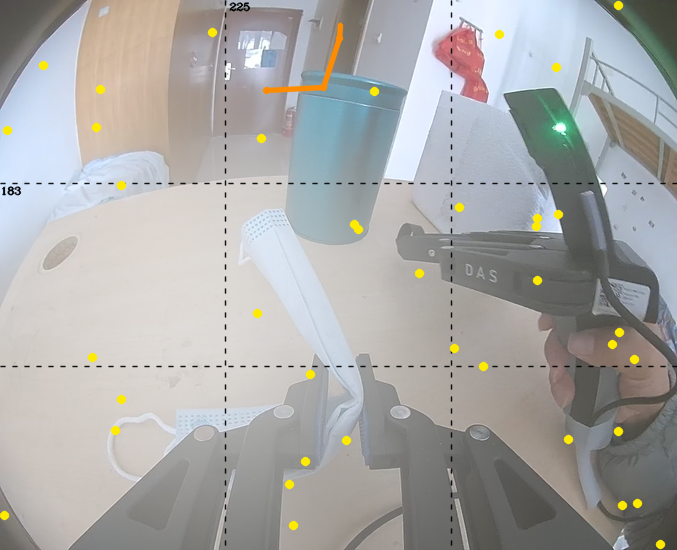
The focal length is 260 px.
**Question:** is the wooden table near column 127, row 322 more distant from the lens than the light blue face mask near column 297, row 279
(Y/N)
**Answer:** Y

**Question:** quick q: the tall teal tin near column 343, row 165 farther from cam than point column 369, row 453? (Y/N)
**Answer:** Y

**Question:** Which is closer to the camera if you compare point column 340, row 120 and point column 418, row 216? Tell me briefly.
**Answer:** The nearer one is point column 340, row 120.

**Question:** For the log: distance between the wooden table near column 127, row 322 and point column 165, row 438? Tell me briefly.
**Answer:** 8.6 cm or so.

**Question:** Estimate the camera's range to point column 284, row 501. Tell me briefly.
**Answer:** Somewhere near 8.9 cm.

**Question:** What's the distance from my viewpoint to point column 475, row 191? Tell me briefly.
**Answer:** Looks like 21.9 cm.

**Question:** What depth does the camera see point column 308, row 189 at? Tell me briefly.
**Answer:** Around 19.8 cm.

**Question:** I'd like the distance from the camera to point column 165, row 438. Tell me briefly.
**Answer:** About 9.5 cm from the camera.

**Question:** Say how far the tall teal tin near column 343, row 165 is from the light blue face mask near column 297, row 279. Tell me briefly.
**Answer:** Approximately 12.3 cm.

